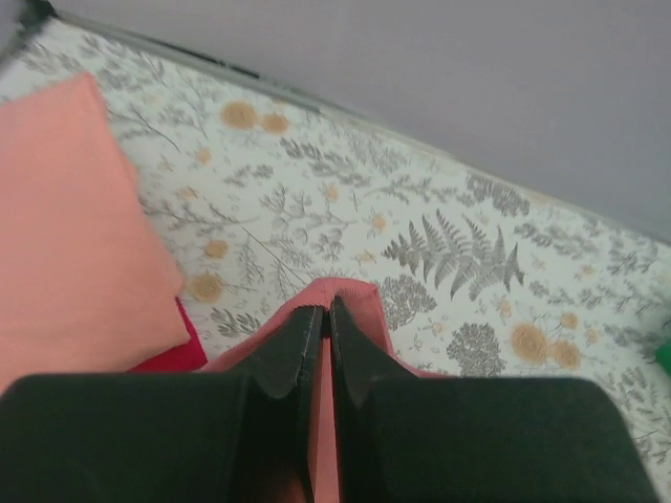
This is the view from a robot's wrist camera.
The distance from the camera to the spot at pixel x=582, y=199 comes out to 0.488 m.
The distance from the camera to the spot at pixel x=543, y=178 comes out to 0.488 m.
The distance from the camera to the spot at pixel x=554, y=208 comes out to 0.480 m.
The distance from the camera to the spot at pixel x=258, y=63 comes out to 0.476 m.
The distance from the camera to the spot at pixel x=45, y=137 comes out to 0.293 m.
